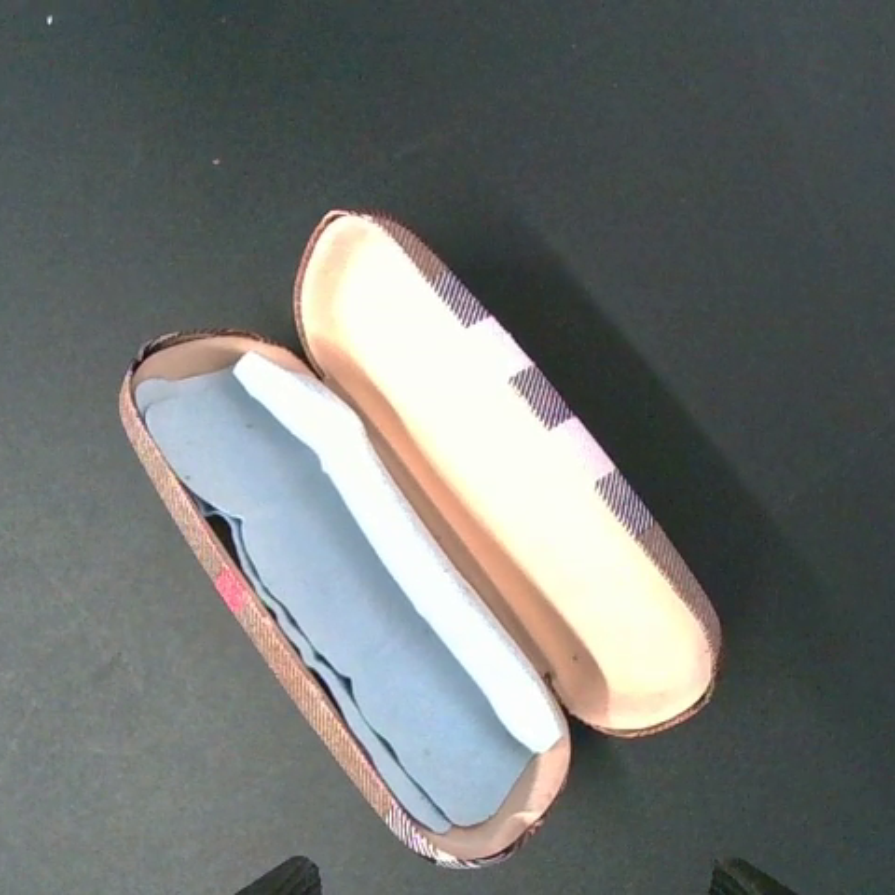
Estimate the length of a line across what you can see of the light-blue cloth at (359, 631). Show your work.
Real size ≈ 14.1 cm
Edge pixels: (178, 383), (492, 813)
Apparent size = √((492 − 178)² + (813 − 383)²) = 532 px
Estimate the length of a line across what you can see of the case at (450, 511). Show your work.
Real size ≈ 9.4 cm
Edge pixels: (258, 649), (577, 422)
Apparent size = √((577 − 258)² + (649 − 422)²) = 392 px
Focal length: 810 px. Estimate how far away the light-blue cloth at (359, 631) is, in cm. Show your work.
Depth = focal length × real size ÷ apparent size = 810 × 14.1 ÷ 532 = 21.5 cm
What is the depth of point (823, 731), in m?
0.23
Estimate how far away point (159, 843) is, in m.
0.23
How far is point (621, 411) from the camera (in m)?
0.25
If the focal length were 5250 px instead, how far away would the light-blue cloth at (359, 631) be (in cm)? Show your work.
Depth = focal length × real size ÷ apparent size = 5250 × 14.1 ÷ 532 = 139.1 cm
